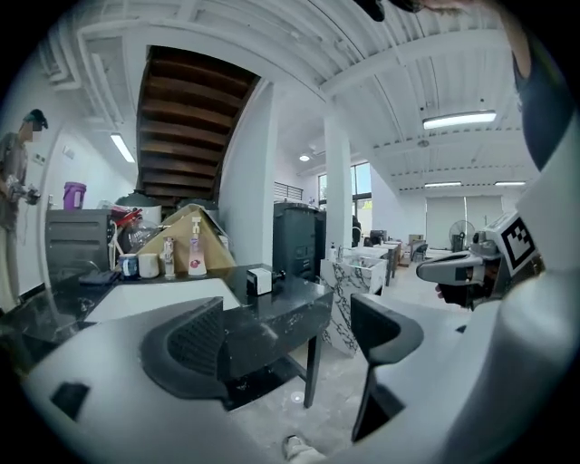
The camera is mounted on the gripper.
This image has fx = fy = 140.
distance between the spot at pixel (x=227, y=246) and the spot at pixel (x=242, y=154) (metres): 1.11
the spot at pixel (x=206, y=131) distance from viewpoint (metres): 1.38
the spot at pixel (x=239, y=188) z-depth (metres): 1.49
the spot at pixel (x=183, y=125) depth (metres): 1.18
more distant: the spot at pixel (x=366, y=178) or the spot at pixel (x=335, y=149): spot at pixel (x=366, y=178)
